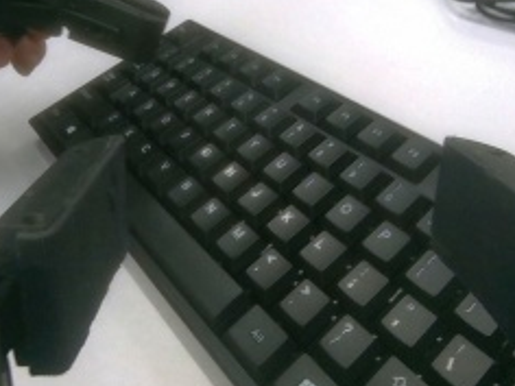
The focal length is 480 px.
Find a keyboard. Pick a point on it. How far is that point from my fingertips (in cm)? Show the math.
Where the fingertips would meet: pixel (274, 160), depth ~ 11.2 cm
Keyboard: pixel (284, 182), depth ~ 20.6 cm
Ahead = object depth - fingertip depth = 20.6 - 11.2 = 9.4 cm
Right of the fingertips ~ 1.2 cm
Down from the fingertips ~ 1.5 cm
Distance = sqrt(ahead**2 + right**2 + down**2) = sqrt(9.4**2 + 1.2**2 + 1.5**2) = 9.6 cm
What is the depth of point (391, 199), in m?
0.19
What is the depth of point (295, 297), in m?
0.17
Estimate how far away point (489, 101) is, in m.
0.24
